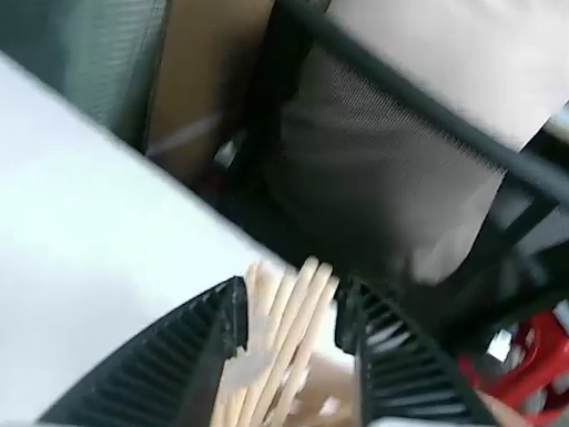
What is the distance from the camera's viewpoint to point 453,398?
0.300 ft

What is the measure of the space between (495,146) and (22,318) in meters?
0.405

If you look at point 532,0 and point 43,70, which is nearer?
point 532,0

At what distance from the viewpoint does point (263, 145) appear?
2.419 ft

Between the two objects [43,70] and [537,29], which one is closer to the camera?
[537,29]

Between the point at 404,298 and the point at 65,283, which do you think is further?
the point at 404,298

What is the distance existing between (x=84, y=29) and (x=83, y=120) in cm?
48.5

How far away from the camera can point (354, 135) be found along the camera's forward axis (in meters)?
0.633

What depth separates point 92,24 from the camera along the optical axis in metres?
0.910

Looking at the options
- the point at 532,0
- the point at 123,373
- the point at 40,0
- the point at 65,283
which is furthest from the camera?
the point at 40,0

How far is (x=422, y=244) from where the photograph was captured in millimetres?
661

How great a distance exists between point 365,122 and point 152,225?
0.304 m

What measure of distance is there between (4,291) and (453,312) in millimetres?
555

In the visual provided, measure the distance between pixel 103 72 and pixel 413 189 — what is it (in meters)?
0.694

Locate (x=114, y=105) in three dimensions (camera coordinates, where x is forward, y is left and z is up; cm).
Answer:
(107.9, 36.9, 23.4)

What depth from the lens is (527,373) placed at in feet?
3.787

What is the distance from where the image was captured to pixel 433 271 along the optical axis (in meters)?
0.680

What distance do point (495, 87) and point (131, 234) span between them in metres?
0.448

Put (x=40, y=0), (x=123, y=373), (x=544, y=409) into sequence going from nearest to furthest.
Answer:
1. (x=123, y=373)
2. (x=40, y=0)
3. (x=544, y=409)

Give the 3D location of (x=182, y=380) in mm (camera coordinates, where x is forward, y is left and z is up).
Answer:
(95, 19, -32)

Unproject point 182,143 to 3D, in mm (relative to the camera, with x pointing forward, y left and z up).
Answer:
(1320, 271, 186)

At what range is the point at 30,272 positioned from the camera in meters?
0.365

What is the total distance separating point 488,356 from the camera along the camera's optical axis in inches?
27.71
